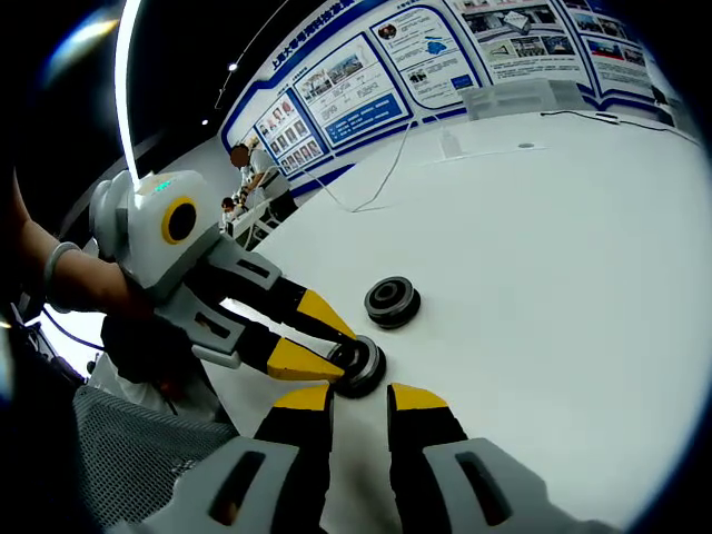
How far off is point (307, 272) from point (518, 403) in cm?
30.3

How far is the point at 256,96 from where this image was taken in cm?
240.2

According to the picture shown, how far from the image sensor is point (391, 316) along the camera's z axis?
172 millimetres

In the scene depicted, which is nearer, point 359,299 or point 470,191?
point 359,299

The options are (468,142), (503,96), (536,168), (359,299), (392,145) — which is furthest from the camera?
(392,145)

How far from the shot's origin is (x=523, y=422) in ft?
0.27

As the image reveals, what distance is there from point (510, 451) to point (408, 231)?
0.838 feet

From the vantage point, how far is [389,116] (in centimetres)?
196.8

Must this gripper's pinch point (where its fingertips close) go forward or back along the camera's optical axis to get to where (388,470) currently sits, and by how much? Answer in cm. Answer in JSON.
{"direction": "back", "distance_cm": 2.9}

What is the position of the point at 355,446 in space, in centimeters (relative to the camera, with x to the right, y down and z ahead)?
(-0.3, 10.5, 11.7)

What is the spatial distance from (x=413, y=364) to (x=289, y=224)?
586 mm

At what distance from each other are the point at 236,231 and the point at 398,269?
192.2 centimetres

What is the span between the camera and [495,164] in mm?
330

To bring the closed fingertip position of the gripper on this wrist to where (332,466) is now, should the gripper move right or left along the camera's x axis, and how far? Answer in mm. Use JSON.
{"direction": "left", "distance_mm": 22}

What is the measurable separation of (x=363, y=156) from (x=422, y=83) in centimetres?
113.3

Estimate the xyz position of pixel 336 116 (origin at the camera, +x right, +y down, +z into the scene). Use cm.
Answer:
(-26.9, -179.9, 221.9)

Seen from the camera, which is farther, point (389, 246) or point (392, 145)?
point (392, 145)

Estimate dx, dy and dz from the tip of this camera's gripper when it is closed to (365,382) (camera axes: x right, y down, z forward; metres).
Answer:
(-0.001, 0.005, 0.011)

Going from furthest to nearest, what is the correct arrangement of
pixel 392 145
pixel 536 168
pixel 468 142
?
pixel 392 145, pixel 468 142, pixel 536 168

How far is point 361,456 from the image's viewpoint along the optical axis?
0.11 m

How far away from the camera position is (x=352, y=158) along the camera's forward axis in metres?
2.59

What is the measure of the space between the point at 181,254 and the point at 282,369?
93mm

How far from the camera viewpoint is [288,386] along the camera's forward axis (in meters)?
0.18

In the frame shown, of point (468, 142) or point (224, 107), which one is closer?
point (468, 142)

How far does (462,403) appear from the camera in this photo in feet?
0.36

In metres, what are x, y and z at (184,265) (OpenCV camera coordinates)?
(-0.115, -0.006, 0.122)

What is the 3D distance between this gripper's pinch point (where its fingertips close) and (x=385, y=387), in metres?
0.03
